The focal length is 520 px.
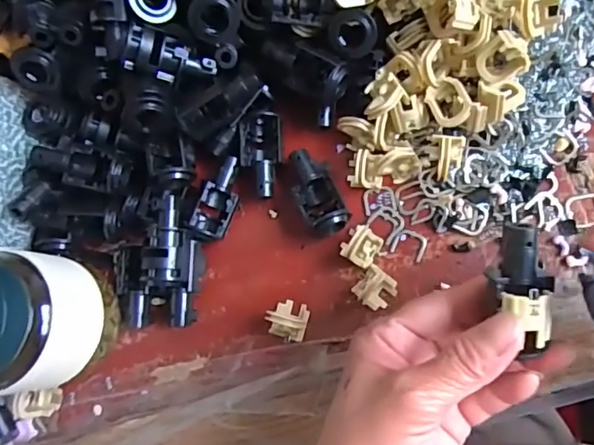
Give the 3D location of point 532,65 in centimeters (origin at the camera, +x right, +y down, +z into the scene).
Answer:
(13.2, -8.8, 28.4)

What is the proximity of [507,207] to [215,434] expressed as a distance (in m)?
0.210

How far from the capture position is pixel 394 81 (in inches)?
11.18

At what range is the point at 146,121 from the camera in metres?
0.300

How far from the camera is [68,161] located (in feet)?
1.037

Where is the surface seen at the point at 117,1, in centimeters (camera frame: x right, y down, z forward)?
(-10.1, -12.4, 30.1)

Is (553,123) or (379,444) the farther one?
(553,123)

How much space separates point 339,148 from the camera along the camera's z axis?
12.81 inches

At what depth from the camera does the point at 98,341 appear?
0.315 metres

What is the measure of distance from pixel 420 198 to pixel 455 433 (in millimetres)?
134

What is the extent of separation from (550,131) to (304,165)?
0.467 feet

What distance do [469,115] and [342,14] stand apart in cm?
8.9

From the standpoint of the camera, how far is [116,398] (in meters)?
0.335

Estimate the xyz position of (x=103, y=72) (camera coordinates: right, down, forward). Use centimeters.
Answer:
(-11.4, -8.9, 31.7)

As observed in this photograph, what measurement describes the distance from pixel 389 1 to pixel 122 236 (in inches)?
8.45

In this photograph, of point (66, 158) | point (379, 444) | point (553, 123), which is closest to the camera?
point (379, 444)

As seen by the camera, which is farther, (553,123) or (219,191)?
(219,191)

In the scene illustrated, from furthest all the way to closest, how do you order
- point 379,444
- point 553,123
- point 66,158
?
point 66,158
point 553,123
point 379,444

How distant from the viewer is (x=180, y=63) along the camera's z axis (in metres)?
0.297

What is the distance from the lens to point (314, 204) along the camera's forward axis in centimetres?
31.3

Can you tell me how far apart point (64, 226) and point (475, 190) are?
248mm

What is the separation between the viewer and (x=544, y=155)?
0.942 ft
